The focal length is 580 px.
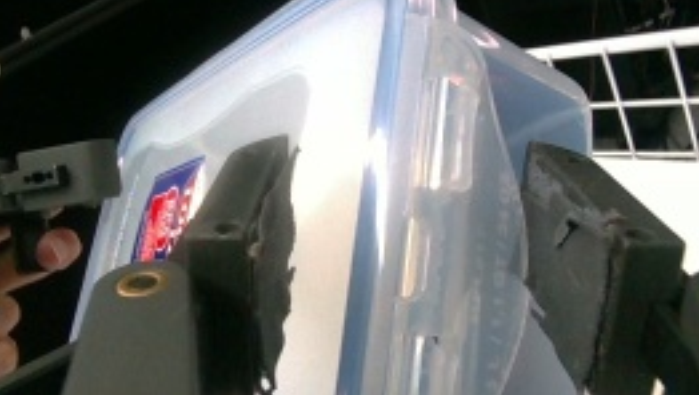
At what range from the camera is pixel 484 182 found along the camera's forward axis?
0.316ft

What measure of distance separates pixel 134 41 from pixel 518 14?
82.5 cm

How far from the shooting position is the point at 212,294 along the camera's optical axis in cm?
7.1

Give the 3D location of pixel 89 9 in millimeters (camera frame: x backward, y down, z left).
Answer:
(-1042, -346, 478)

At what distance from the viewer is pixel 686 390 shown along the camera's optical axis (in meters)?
0.068

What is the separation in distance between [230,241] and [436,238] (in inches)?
1.35

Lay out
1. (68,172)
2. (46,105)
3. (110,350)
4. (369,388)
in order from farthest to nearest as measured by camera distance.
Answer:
(46,105) > (68,172) > (369,388) > (110,350)

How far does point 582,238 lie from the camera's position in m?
0.083

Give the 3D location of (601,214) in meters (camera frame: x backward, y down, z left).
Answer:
(-0.079, 0.002, -0.034)

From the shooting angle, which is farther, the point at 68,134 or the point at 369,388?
the point at 68,134

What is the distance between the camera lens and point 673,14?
1.632m

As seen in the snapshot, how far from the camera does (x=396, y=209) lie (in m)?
0.087

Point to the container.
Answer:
[318, 70]

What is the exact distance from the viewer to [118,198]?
0.873 ft

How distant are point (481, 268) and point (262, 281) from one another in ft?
0.129

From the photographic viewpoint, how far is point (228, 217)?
0.240 ft

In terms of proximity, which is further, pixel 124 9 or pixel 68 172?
pixel 124 9

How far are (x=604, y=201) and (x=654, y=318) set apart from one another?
1.7 cm
